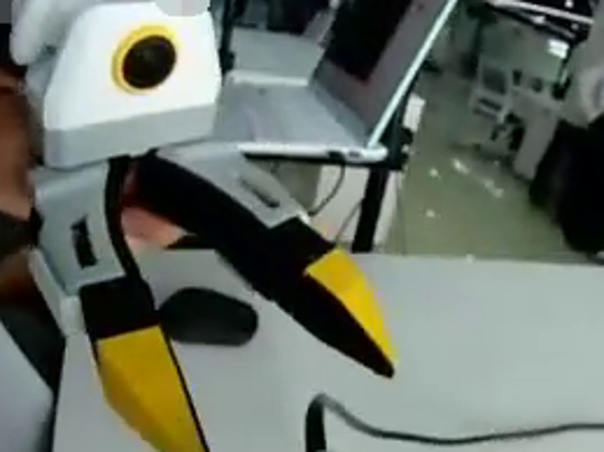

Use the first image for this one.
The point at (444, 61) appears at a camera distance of 491.3 centimetres.
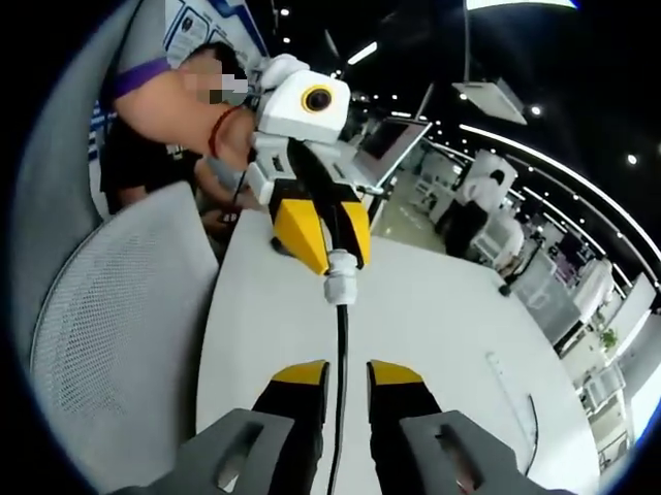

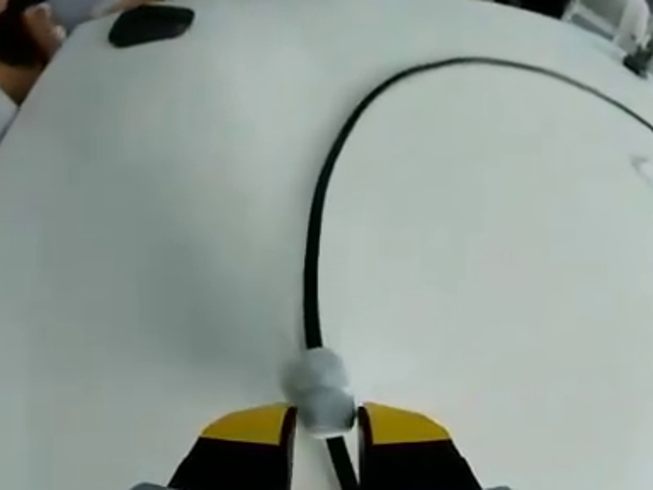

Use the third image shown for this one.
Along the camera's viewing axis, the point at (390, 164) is 20.9 centimetres out.
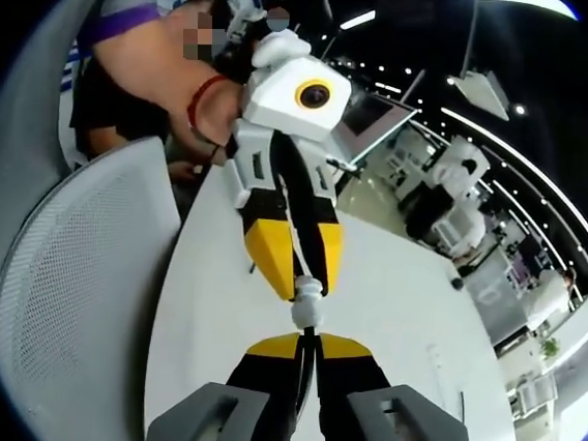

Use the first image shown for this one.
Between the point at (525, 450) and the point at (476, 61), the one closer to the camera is the point at (525, 450).
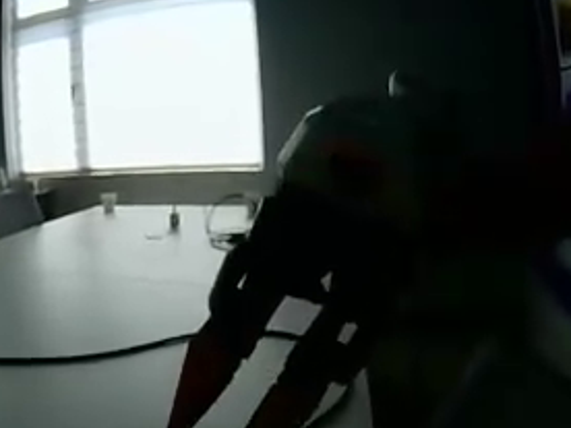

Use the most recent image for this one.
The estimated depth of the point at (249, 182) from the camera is 251.9 centimetres.
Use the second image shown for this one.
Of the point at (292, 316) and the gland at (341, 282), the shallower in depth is the gland at (341, 282).
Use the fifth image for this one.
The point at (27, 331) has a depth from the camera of 61.2 centimetres.
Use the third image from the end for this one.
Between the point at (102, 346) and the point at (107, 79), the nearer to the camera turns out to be the point at (102, 346).
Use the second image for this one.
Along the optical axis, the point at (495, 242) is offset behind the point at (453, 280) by 168.3 centimetres.
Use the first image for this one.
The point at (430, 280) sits 64.1 centimetres from the camera.
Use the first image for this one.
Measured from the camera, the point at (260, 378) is 42.4 centimetres away.
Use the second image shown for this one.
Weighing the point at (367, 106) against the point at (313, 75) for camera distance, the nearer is the point at (313, 75).
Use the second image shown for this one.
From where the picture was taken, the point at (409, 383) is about 8.1 centimetres away.
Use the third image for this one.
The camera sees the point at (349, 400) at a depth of 10.7 centimetres.
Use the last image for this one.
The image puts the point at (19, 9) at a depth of 257.5 centimetres.
